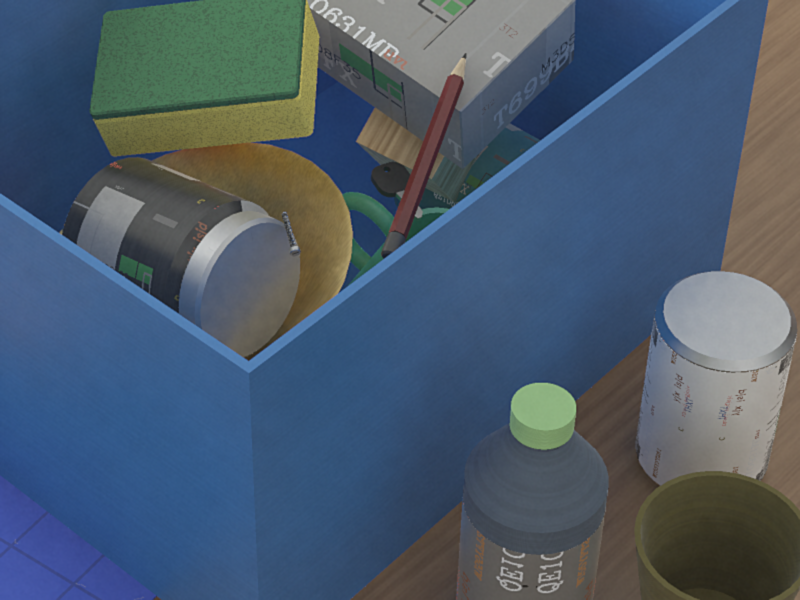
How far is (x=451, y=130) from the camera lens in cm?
111.4

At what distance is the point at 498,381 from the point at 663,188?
14.6cm

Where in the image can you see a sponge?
[205, 75]

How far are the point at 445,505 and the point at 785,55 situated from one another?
18.88 inches

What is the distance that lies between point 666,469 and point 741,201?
0.835 feet

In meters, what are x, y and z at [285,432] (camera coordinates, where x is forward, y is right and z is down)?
(0.931, -0.052, 0.060)

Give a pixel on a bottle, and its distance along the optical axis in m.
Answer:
[532, 505], 0.959 m

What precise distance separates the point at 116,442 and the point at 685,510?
288 millimetres

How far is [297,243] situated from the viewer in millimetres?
1103

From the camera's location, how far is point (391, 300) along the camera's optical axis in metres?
0.95

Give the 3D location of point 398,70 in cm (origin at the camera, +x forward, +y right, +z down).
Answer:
(110.8, -0.1, -12.3)

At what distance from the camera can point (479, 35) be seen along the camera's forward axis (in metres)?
1.11

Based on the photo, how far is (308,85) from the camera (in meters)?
1.08

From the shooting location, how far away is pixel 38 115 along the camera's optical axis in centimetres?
115.7

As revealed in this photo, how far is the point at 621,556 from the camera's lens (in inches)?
43.15

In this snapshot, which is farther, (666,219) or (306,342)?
(666,219)

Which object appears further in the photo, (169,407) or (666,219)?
(666,219)

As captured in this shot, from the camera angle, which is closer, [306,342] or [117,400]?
[306,342]

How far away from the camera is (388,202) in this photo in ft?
4.23
